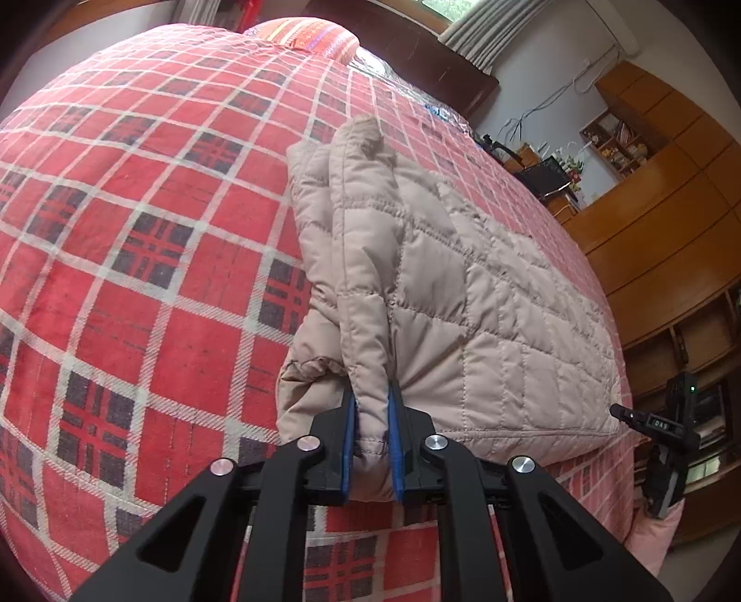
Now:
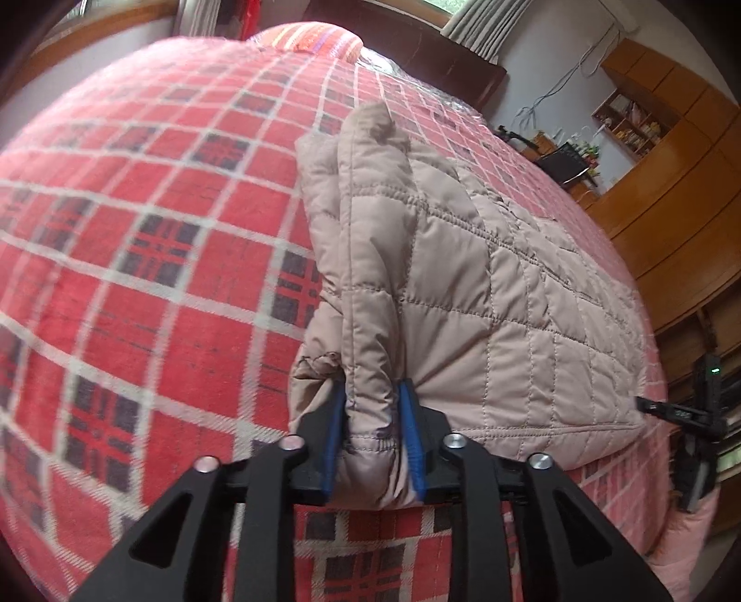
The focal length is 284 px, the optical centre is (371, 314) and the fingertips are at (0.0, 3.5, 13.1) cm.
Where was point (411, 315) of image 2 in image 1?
[401, 318]
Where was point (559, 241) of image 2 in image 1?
[531, 257]
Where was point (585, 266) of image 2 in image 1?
[554, 282]
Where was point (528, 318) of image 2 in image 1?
[499, 330]
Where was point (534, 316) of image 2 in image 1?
[504, 328]
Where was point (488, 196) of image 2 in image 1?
[466, 213]
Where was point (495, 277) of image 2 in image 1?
[470, 290]
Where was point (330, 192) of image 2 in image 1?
[320, 203]
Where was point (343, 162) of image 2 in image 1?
[335, 175]
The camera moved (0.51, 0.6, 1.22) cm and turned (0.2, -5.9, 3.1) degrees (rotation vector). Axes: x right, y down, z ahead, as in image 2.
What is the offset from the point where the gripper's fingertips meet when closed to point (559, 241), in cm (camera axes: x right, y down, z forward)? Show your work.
Same point in image 1: (531, 257)
Lens distortion: too large to triangulate
Depth ≈ 22.7 cm
Right of the camera ≈ 18.4 cm
Down from the camera ≈ -7.2 cm
Offset = (right, down, depth) - fingertips = (18.4, -7.2, 22.7) - (0.0, 3.5, 13.1) = (18.4, -10.7, 9.6) cm
Is that point where the fingertips would close? no
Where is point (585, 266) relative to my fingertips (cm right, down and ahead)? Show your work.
Same point in image 1: (554, 282)
Lens distortion: too large to triangulate
Depth ≈ 22.9 cm
Right of the camera ≈ 22.1 cm
Down from the camera ≈ -5.0 cm
Offset = (right, down, depth) - fingertips = (22.1, -5.0, 22.9) - (0.0, 3.5, 13.1) = (22.1, -8.5, 9.8) cm
Is that point where the fingertips would close? no
